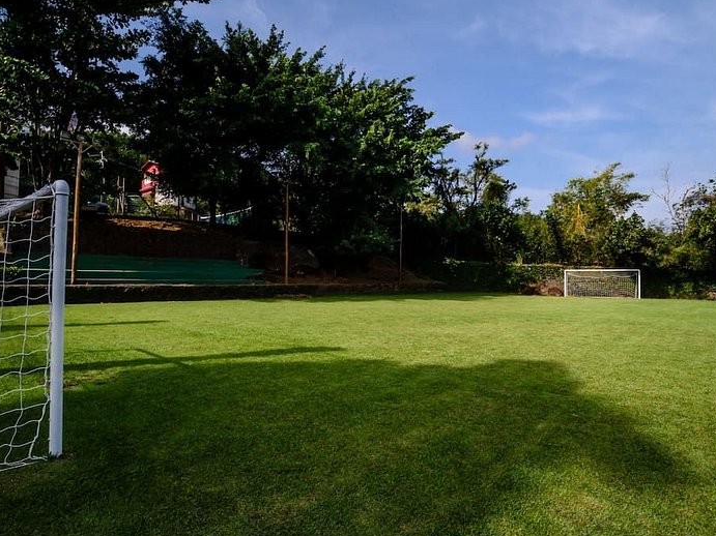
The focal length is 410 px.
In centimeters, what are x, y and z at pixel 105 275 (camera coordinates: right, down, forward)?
(-830, 26, 1307)

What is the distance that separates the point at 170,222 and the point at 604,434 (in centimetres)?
1894

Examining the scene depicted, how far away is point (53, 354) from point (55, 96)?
14.9 meters

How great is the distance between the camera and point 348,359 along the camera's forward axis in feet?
15.4

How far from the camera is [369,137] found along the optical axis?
17.5m

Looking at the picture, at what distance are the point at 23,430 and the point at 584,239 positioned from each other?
24416mm

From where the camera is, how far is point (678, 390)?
3.82 meters

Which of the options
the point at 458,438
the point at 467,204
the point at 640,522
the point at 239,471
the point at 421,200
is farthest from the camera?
the point at 467,204

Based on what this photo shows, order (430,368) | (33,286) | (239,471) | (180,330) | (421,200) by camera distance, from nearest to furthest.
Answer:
(239,471)
(430,368)
(180,330)
(33,286)
(421,200)

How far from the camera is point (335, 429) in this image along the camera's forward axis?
8.94 feet

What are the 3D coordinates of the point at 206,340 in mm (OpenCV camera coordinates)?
(-2090, 1008, 5545)

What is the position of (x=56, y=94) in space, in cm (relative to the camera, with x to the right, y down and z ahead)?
(-998, -574, 1311)

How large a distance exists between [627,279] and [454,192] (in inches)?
568

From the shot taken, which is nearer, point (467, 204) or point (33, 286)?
point (33, 286)

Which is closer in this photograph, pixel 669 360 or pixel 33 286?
pixel 669 360

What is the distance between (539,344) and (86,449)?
5673 mm

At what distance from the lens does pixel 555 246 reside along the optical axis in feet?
75.2

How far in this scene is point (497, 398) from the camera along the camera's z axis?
3.46m

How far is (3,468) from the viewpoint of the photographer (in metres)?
2.11

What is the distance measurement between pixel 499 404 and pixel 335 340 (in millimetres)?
2921

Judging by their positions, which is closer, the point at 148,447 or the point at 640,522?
the point at 640,522

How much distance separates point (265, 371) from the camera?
13.3 feet

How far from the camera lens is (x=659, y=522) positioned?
1.83 meters
